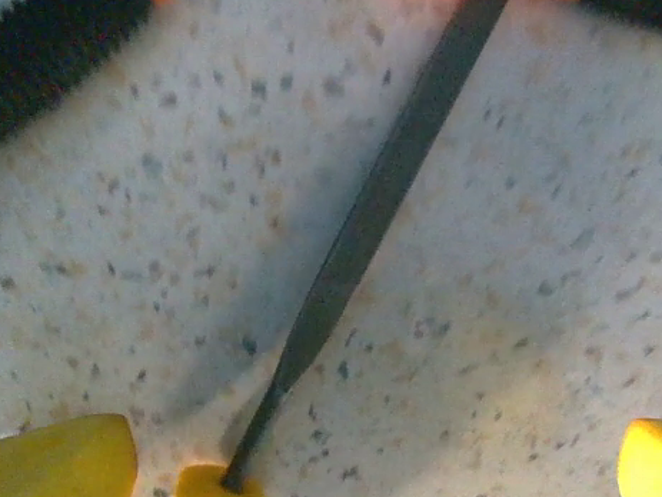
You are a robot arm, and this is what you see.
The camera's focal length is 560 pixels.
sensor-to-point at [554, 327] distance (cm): 10.2
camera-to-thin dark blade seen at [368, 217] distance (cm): 9.5
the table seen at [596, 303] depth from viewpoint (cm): 10.2
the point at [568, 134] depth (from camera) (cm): 9.7
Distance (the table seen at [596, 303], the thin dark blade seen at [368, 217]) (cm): 4.7
